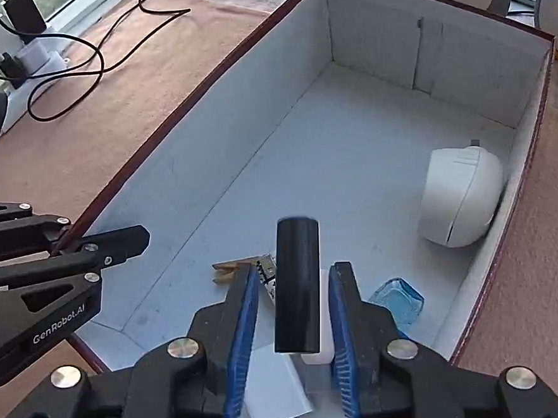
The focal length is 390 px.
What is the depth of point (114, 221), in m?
0.20
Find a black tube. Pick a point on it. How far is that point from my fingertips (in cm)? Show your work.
Where the fingertips would meet: pixel (295, 282), depth: about 12.9 cm
Black tube: pixel (298, 295), depth: about 11.6 cm
Forward = object depth - fingertip depth = 11.6 - 12.9 = -1.3 cm
Right of the fingertips: about 0.1 cm
Down from the fingertips: about 0.0 cm
Distance = sqrt(forward^2 + right^2 + down^2) = sqrt((-1.3)^2 + 0.1^2 + 0.0^2) = 1.3 cm
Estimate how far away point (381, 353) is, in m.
0.07
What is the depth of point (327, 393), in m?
0.21
